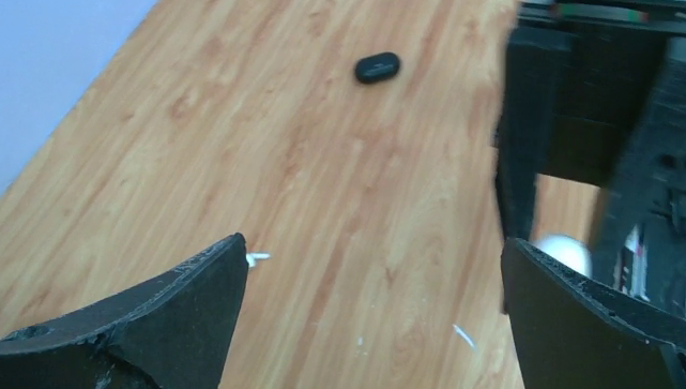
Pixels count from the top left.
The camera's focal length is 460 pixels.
In camera coordinates, the surface at (36, 129) has a depth of 63.5 centimetres.
The surface at (117, 29) is at a depth of 71.3 centimetres.
Between the surface at (580, 222) and the surface at (634, 6), the object deeper in the scene is the surface at (580, 222).
The distance from the camera to the surface at (414, 9) is 70.1 centimetres.
